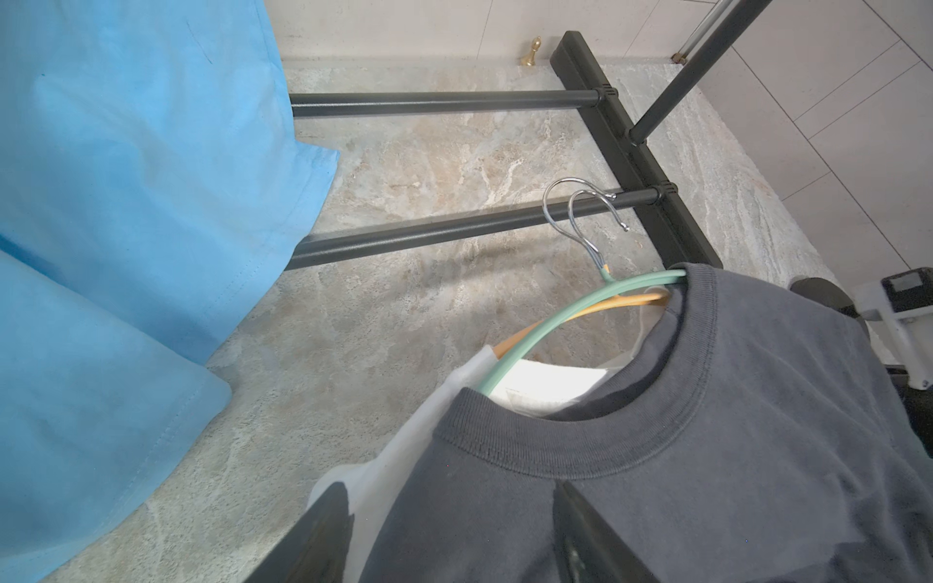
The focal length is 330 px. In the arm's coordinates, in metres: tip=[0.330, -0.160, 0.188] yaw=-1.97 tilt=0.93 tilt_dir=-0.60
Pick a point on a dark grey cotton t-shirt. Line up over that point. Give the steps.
Dark grey cotton t-shirt: pixel (743, 452)
Spot straight below the gripper: (427, 484)
Gap right in the picture ≈ 0.176 m
Gap up in the picture ≈ 0.012 m
Picture right, in the arm's axes = (cos(yaw), sin(yaw)) = (cos(-1.97), sin(-1.97)) = (-0.389, -0.921)
Picture up, in the arm's axes = (-sin(yaw), cos(yaw)) = (0.921, -0.389)
Move = gap right × picture right + gap up × picture up = 0.176 × (-0.389, -0.921) + 0.012 × (0.921, -0.389) = (-0.057, -0.167) m
New position = tip + move = (0.330, -0.160) + (-0.057, -0.167) = (0.273, -0.327) m
Length of the move = √((-0.057)² + (-0.167)²) = 0.176 m
Lined up before the move (within 0.02 m)? 0.176 ≥ 0.02, so no
